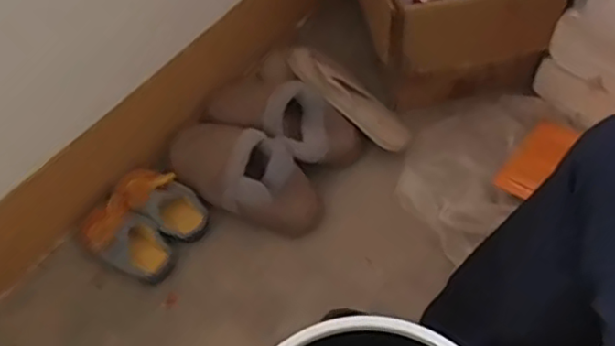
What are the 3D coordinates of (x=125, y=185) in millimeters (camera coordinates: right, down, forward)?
(-272, 19, 975)

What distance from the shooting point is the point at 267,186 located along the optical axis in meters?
0.985

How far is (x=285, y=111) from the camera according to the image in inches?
40.29

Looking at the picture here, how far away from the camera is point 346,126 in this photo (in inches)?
41.22

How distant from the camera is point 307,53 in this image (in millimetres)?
1104

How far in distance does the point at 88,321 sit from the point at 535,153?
0.722 m

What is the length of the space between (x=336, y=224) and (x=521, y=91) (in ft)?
1.304

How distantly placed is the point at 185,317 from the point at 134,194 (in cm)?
19.8

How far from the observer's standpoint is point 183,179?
102.7 cm

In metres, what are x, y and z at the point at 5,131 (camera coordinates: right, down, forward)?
(-0.427, -0.059, 0.920)

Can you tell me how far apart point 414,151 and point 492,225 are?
171mm

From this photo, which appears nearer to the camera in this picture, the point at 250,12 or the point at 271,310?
the point at 271,310

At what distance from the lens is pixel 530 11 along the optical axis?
94.9 centimetres

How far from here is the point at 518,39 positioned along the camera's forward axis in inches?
39.41

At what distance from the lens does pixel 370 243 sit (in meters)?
0.986

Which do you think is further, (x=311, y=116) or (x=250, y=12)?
(x=250, y=12)

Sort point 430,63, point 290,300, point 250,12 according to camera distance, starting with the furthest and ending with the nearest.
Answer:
point 250,12 > point 430,63 > point 290,300

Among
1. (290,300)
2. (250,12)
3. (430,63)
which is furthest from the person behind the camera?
(250,12)

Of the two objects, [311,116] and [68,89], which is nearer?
[68,89]

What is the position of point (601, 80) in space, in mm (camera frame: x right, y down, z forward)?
(446, -141, 984)

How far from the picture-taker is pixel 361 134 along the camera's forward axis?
1.046 m

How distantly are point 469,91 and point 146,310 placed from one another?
627 millimetres

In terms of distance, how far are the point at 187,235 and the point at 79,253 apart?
0.172m
